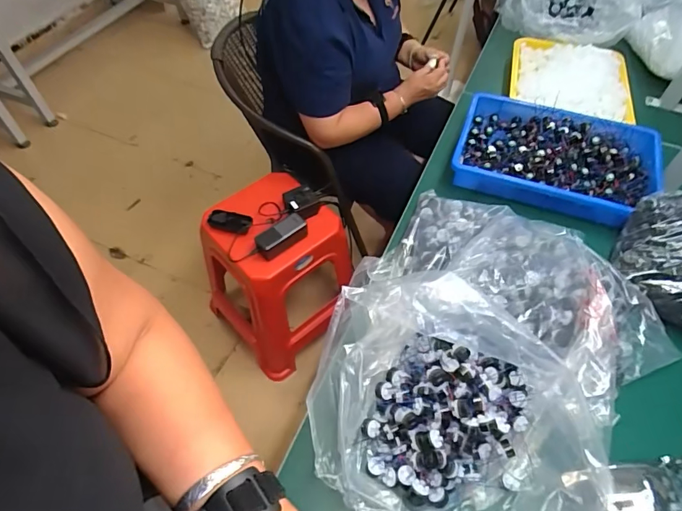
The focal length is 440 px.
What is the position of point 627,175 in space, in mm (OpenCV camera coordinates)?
(524, -147, 802)

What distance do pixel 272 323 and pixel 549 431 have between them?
86.1 cm

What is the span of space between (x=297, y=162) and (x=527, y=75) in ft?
2.183

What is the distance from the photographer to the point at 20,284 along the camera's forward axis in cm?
21.1

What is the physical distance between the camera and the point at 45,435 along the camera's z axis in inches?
7.82

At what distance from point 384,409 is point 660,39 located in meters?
1.101

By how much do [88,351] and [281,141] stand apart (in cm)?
105.0

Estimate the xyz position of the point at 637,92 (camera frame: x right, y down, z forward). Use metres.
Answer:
(0.791, -0.435, 1.169)

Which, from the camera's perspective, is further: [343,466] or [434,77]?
[434,77]

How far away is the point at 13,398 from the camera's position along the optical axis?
0.193 meters

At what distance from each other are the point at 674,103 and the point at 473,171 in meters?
0.609

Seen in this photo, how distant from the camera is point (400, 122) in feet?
5.054

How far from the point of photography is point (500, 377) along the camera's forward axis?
563 millimetres

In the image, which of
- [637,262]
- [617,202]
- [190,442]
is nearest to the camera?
[190,442]

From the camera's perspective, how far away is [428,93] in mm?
1160

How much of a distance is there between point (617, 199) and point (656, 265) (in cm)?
15.8

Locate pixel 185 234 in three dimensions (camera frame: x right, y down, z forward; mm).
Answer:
(-764, -105, 2162)

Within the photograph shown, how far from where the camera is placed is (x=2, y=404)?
0.611 ft

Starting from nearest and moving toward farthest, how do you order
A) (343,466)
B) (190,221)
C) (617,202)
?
1. (343,466)
2. (617,202)
3. (190,221)

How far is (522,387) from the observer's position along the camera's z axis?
0.566 metres

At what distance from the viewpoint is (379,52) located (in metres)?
1.184

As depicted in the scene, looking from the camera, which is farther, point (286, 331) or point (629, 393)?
point (286, 331)

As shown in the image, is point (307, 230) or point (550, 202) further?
point (307, 230)
